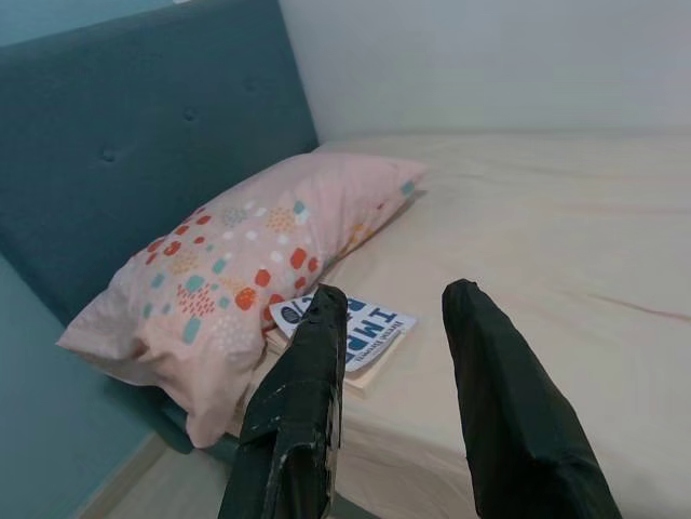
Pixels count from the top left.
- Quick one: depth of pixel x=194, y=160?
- Estimated at 93 centimeters.
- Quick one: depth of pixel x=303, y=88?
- Estimated at 123 centimeters.
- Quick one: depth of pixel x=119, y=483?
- Estimated at 94 centimeters.
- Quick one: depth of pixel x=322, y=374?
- Estimated at 7 centimeters.
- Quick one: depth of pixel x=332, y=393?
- Estimated at 7 centimeters.
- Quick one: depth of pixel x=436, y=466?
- Estimated at 47 centimeters.
